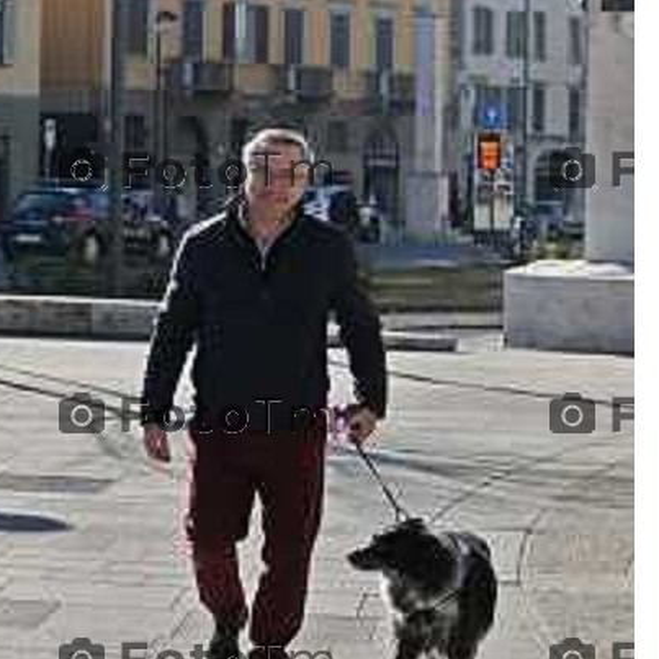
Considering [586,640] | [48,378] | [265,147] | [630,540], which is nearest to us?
[265,147]

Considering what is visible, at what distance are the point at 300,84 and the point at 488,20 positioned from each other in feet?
4.72

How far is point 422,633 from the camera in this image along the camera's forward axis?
8233 mm

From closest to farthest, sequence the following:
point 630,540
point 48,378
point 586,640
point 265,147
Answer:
point 265,147 → point 586,640 → point 630,540 → point 48,378

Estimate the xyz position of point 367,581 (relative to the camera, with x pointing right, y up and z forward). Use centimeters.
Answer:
(11, -76, 1035)

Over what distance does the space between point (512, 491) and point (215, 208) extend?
5478mm

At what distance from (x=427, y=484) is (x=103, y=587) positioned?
3.39m

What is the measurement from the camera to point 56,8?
34.4ft

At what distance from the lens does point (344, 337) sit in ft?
26.6

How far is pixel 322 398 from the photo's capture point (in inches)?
318

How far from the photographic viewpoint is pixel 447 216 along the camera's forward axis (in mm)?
9783

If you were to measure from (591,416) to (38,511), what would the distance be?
3.40m

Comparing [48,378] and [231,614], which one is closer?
[231,614]

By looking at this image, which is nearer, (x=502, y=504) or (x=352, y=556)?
(x=352, y=556)

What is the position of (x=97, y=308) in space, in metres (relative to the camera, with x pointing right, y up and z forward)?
(-1.66, 0.15, 24.46)

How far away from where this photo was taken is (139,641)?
9266mm

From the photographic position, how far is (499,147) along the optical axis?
32.2 feet

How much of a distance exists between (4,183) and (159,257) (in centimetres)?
397

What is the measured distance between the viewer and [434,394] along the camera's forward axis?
776 inches

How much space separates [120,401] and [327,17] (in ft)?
17.7

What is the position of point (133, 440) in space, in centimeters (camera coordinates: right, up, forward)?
(-86, -48, 1495)

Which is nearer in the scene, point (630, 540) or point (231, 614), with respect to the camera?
point (231, 614)

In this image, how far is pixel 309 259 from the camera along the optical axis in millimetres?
7963
